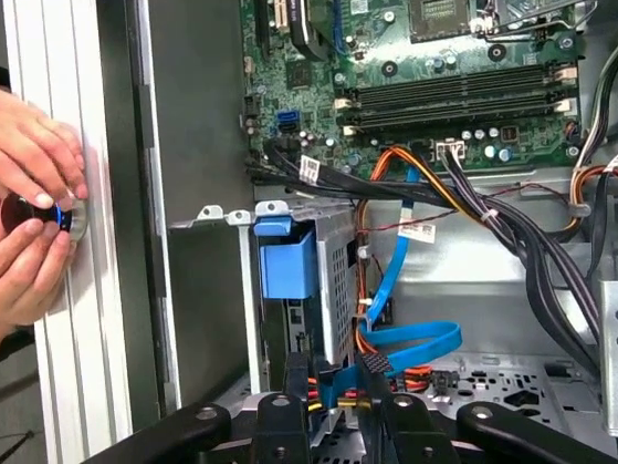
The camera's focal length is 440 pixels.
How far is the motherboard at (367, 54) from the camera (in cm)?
32.5
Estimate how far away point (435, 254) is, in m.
0.34
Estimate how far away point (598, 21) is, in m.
0.29
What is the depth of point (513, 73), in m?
0.30
